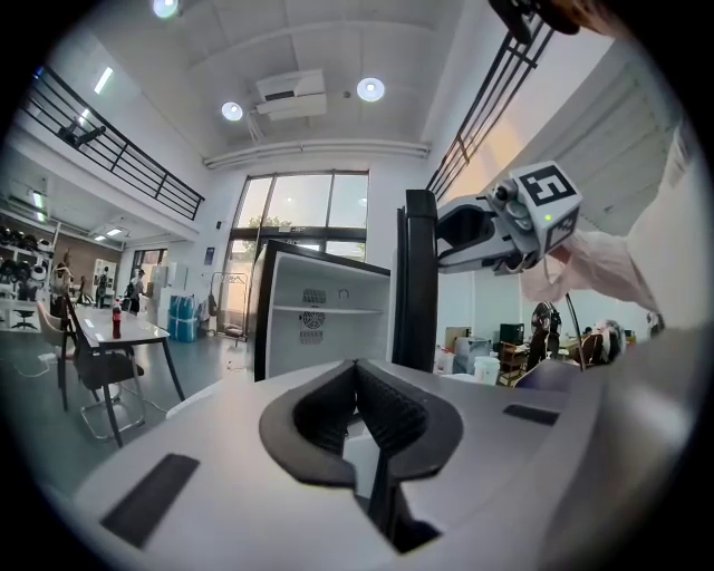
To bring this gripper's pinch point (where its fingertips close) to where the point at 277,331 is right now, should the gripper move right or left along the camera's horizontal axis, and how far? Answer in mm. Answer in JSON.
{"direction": "left", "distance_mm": 255}

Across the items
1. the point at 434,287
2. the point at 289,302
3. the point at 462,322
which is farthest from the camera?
the point at 462,322

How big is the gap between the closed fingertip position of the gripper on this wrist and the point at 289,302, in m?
0.47

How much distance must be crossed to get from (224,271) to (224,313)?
107.1cm

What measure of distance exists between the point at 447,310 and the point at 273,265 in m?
3.61

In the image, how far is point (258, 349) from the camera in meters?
0.28

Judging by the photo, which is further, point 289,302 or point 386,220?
point 386,220

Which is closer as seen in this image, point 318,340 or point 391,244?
point 318,340

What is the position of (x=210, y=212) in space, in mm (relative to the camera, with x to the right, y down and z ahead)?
(-3933, -1811, 3548)

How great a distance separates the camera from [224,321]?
3.41 m

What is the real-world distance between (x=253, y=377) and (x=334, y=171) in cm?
477.1

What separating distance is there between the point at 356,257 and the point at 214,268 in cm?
344.6

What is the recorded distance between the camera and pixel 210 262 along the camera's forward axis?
3387 millimetres

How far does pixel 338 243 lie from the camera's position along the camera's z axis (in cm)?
371.3

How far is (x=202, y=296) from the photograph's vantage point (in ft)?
10.72

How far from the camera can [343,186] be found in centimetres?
388.7

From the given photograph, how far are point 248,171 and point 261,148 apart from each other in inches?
35.81

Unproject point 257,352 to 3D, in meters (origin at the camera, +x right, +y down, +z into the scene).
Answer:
(-0.190, 0.143, 0.283)

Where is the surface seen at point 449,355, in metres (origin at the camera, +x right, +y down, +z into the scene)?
(1.462, 1.193, 2.298)

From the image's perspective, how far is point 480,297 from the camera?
3.22m

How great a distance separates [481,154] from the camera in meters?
1.32

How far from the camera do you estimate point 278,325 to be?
0.50 meters

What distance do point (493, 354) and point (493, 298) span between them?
1.25 m

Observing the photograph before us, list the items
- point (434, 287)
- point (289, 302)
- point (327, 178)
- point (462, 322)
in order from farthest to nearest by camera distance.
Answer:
point (327, 178), point (462, 322), point (289, 302), point (434, 287)

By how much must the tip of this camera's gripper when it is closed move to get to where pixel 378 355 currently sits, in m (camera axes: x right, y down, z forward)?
(0.075, 0.216, 0.451)

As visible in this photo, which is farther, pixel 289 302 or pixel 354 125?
pixel 354 125

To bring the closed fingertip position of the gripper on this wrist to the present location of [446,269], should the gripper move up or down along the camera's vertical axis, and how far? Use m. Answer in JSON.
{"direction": "up", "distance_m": 0.065}
